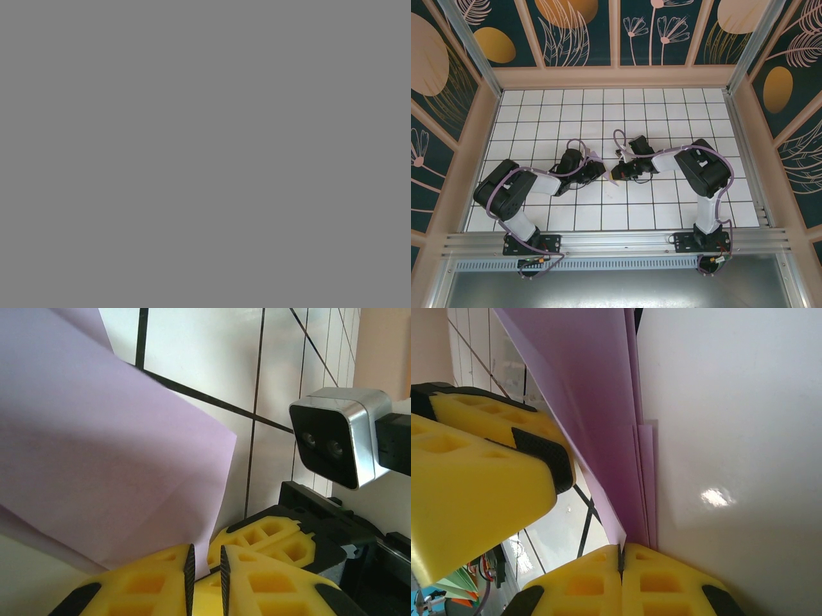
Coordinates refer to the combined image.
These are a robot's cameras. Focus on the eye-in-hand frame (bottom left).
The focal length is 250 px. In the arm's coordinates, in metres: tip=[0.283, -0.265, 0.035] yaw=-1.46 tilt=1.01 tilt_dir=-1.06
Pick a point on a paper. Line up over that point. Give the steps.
Paper: at (109, 455)
Where the gripper would land: (156, 539)
Error right in the picture ≈ -0.021 m
Error up in the picture ≈ 0.038 m
Picture right, in the arm's axes = (cos(yaw), sin(yaw)) = (cos(-1.46), sin(-1.46)) = (0.111, -0.994)
Picture up, in the arm's axes = (-sin(yaw), cos(yaw)) = (0.994, 0.111)
Move = error right × picture right + error up × picture up = -0.021 × (0.111, -0.994) + 0.038 × (0.994, 0.111) = (0.035, 0.025) m
Target = tip + move = (0.283, -0.265) + (0.035, 0.025) = (0.318, -0.240) m
Length of the move = √(0.035² + 0.025²) = 0.043 m
Lined up to begin with (within 0.02 m)? 0.043 ≥ 0.02, so no
